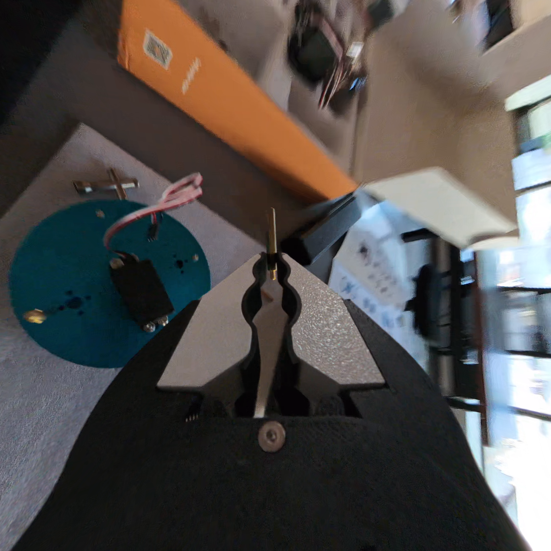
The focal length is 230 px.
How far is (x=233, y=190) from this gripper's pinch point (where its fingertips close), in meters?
0.172

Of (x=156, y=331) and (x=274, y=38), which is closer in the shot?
(x=156, y=331)

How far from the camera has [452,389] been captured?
101.8cm

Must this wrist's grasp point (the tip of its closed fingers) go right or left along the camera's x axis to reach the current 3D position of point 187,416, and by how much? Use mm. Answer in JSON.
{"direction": "left", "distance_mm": 20}

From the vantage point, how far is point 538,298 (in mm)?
1458

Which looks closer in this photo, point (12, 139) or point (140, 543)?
point (140, 543)

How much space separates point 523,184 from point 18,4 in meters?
4.226

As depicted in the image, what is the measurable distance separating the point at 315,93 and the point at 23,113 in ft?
0.964

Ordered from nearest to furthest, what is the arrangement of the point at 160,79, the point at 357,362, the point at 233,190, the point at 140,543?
the point at 140,543, the point at 357,362, the point at 160,79, the point at 233,190

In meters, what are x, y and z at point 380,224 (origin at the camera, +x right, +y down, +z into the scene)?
(0.245, -0.120, 0.540)

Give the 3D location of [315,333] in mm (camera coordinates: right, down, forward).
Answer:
(14, 20, 80)

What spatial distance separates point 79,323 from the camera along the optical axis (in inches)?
5.85

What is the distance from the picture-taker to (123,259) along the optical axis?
166 millimetres

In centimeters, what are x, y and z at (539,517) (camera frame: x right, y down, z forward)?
(233.4, 213.9, 204.2)

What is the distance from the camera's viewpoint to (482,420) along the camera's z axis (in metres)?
0.875

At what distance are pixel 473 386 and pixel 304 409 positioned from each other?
1.088m

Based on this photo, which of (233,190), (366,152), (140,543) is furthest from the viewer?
(366,152)

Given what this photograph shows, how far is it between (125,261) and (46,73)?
176 millimetres

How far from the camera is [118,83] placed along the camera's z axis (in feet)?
0.708

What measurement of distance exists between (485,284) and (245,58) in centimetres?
129.7

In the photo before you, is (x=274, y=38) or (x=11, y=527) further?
(x=274, y=38)

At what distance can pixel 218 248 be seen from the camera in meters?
0.264

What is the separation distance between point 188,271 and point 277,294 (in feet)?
0.480

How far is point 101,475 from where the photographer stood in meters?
0.048

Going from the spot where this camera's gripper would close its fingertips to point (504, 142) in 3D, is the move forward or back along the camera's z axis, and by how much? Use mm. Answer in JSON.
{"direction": "forward", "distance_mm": 311}

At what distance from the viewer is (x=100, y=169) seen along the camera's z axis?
0.198 meters

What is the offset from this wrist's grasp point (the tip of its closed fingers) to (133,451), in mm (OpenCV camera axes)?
(-28, 50, -105)
